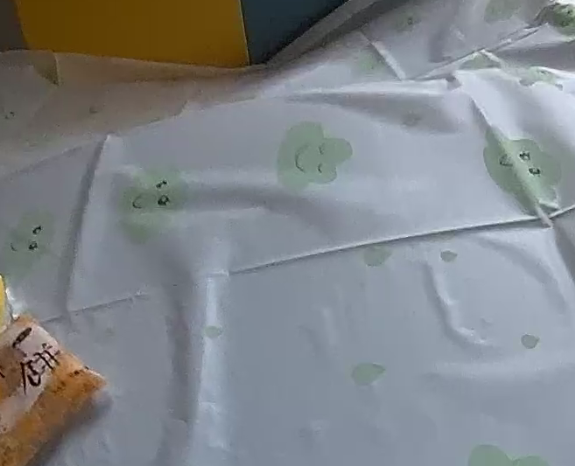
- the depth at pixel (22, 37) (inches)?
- 32 inches.
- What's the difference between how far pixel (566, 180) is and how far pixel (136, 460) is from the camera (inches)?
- 3 inches.
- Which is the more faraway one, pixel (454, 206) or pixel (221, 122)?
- Pixel (221, 122).
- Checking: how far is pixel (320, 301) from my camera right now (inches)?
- 10 inches.
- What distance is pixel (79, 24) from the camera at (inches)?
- 32 inches.
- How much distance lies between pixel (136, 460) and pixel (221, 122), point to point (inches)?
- 9 inches.
